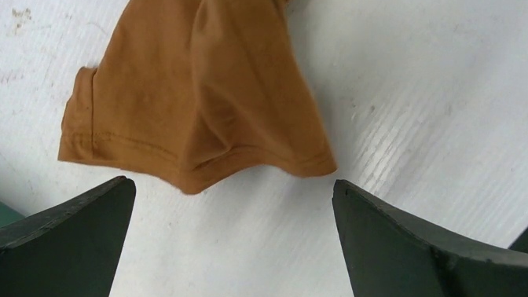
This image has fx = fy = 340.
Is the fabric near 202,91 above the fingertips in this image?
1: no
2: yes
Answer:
2
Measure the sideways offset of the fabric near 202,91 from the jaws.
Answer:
Left 1.5cm
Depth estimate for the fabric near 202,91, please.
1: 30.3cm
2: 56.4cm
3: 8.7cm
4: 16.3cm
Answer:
4
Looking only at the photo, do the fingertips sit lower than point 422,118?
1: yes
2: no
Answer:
1
